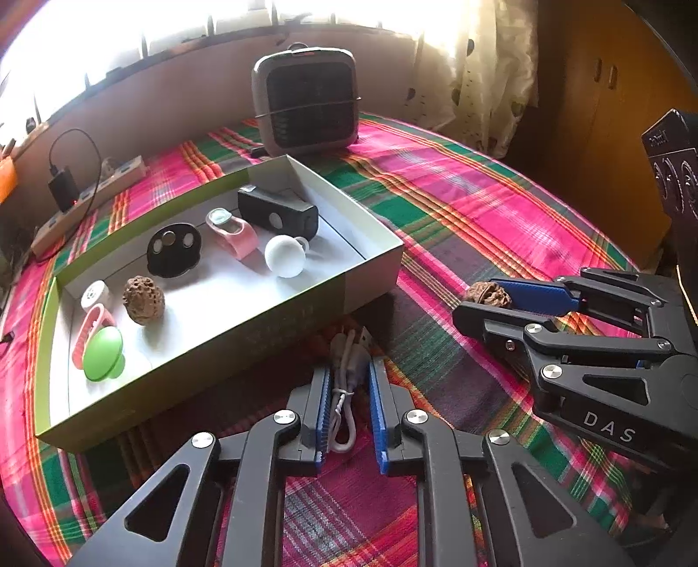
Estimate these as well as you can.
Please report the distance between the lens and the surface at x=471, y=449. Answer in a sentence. The camera is 0.066 metres from the surface at x=471, y=449.
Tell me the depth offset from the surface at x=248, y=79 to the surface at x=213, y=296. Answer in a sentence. Depth difference is -0.239 metres.
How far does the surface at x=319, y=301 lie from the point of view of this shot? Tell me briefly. 0.122 metres or so.
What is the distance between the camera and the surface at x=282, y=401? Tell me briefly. 0.119 metres from the camera.
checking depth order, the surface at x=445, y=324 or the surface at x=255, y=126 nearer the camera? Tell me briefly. Going with the surface at x=445, y=324.
